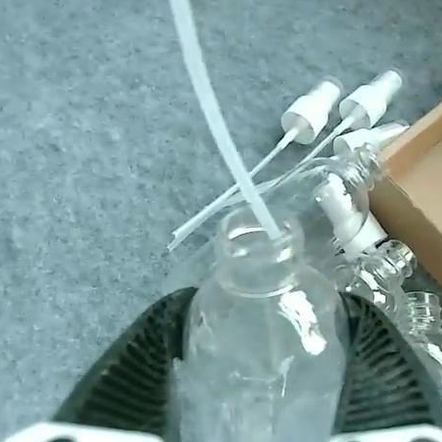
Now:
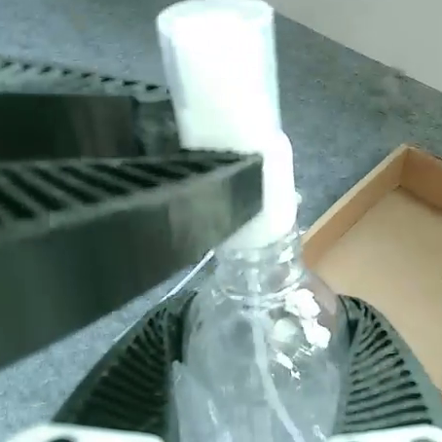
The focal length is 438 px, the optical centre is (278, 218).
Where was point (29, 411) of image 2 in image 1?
[82, 297]
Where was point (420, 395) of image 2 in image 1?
on the gripper
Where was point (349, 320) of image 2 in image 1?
on the gripper
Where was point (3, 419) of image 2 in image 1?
[54, 302]
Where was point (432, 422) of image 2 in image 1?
on the gripper
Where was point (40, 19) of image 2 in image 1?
out of view
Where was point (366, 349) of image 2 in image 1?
on the gripper
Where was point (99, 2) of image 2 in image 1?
out of view
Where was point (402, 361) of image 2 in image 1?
on the gripper
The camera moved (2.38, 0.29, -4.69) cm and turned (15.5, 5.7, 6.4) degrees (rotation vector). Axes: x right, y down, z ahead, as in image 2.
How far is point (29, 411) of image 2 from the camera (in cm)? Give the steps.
Same point in image 1: (82, 297)
Lens distortion: small
With the camera's turn undone = (82, 297) rotated by (-15.5, -5.7, -6.4) degrees = (22, 466)
Parallax in y = 466 - 411 = 55 px
Pixels from centre = 466 - 218 = 248 px
Depth = (focal length * move down - pixels from centre * move ahead) / parallax = (438 * 0.29 - 248 * (-4.69)) / 55 = (127.02 - (-1163.12)) / 55 = 1290.14 / 55 = 23.5 cm
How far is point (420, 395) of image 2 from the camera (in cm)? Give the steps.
Same point in image 1: it moves with the camera, so can't triangulate
Estimated depth: about 8.5 cm
